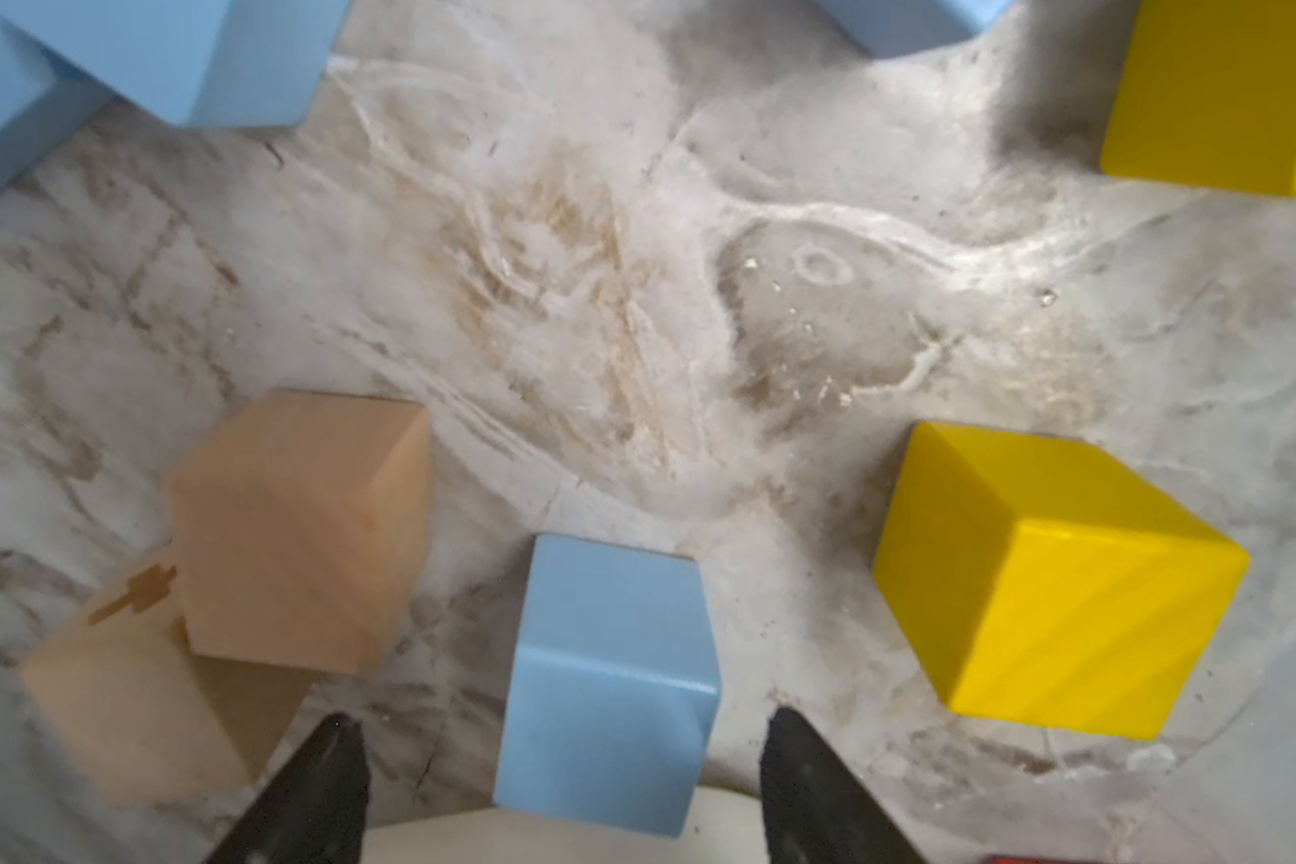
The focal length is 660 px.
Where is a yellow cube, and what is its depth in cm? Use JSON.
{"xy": [1058, 585], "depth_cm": 8.4}
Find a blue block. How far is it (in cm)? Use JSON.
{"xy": [611, 708], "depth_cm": 9.2}
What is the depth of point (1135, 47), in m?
0.09
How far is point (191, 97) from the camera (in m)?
0.07
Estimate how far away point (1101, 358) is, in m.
0.10
